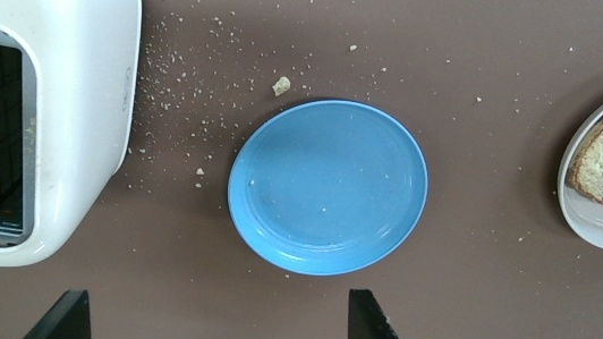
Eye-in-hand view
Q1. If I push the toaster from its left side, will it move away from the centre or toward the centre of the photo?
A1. Toward the centre.

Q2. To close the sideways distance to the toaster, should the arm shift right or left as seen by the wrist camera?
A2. Left.

